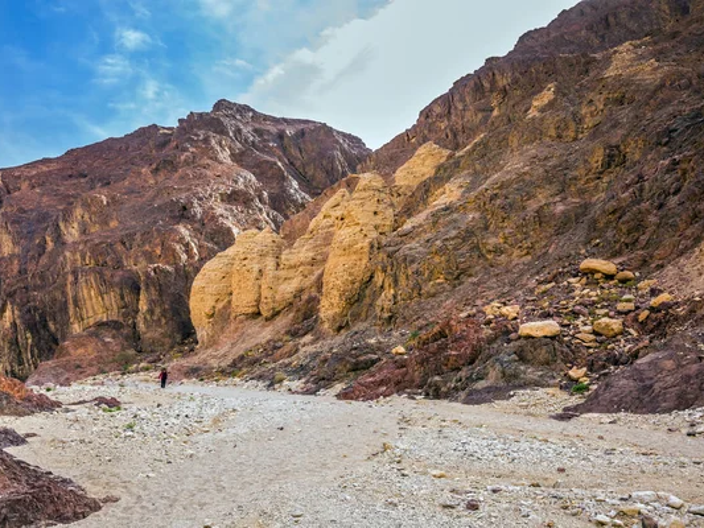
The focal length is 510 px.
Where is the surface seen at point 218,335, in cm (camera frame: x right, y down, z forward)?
(-1252, 675, 4782)

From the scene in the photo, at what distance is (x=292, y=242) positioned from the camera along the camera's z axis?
52258mm

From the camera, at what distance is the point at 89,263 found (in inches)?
2694

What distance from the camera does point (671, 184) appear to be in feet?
69.6

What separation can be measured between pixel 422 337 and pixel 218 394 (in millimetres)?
10726

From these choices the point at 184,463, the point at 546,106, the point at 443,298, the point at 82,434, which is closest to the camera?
the point at 184,463

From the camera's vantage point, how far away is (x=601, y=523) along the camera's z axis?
18.3ft

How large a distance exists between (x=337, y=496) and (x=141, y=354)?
182 feet

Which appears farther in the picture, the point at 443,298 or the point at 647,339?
the point at 443,298

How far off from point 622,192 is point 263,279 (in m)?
30.6

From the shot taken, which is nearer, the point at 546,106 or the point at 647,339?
the point at 647,339

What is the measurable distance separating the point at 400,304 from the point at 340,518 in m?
22.6

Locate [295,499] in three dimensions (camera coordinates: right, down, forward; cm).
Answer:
(-82, 338, 733)

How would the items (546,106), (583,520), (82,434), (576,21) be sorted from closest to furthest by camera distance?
(583,520) → (82,434) → (546,106) → (576,21)

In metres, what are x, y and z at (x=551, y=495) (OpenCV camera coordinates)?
(2.56, 2.97, 6.58)

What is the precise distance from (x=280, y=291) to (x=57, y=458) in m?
34.1

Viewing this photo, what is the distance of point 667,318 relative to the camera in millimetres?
14977

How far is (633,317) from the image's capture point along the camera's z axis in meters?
16.0

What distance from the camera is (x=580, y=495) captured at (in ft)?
21.2

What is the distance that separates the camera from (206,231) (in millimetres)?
72124

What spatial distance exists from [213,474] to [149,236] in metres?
64.2

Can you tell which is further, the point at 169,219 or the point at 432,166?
the point at 169,219

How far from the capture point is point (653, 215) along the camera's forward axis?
2075cm
